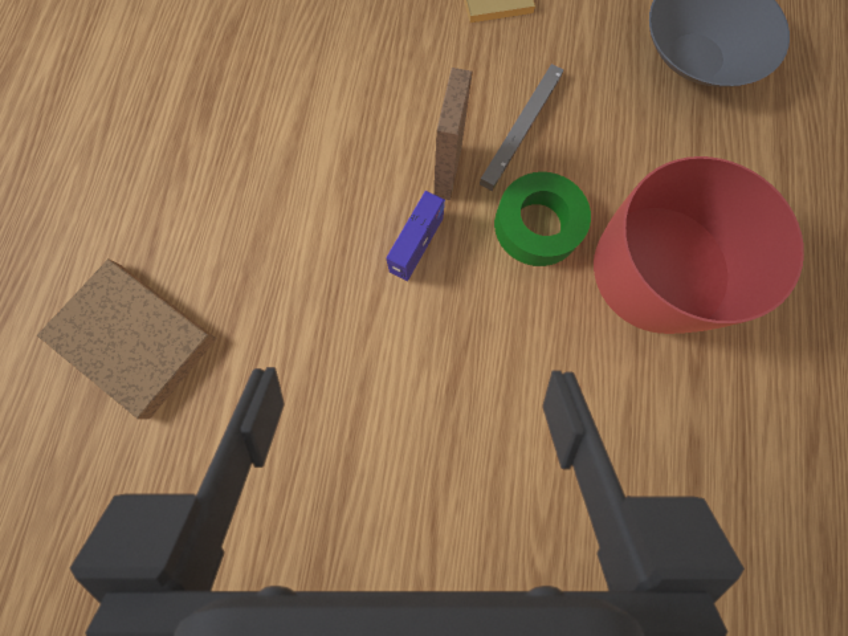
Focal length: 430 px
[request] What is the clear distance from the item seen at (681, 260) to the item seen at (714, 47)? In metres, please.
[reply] 0.080
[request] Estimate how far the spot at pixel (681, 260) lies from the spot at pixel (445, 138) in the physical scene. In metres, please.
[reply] 0.179
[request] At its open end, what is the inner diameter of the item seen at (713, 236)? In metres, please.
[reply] 0.096
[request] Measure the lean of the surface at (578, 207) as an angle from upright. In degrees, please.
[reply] 90
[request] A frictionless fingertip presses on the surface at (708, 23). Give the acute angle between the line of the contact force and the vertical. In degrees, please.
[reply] 38
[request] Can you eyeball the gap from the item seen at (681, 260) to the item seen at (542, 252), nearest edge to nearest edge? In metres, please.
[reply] 0.010
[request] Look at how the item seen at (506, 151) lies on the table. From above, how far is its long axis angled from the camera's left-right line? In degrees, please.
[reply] 60
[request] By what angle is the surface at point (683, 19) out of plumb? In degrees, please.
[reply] 51
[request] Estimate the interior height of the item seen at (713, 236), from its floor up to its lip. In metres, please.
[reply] 0.052
